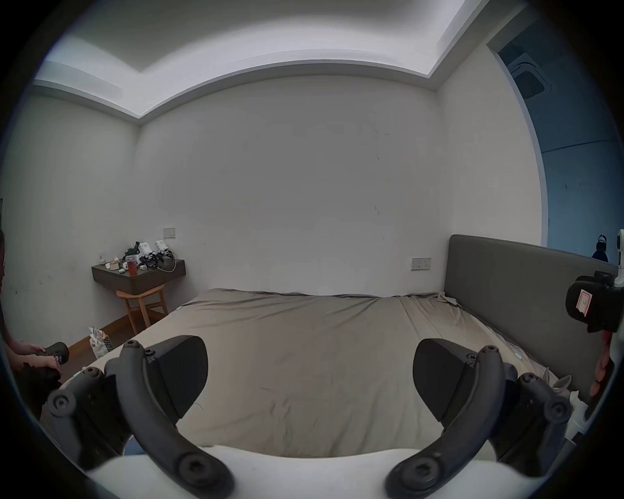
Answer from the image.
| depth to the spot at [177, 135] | 1.23 meters |
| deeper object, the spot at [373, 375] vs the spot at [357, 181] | the spot at [357, 181] |
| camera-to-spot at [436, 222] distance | 1.24 meters |
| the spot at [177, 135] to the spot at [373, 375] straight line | 2.28 meters |
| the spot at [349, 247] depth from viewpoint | 1.31 meters |
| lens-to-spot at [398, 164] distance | 1.19 meters |
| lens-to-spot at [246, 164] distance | 1.26 meters |
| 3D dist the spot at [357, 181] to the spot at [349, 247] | 0.47 meters |
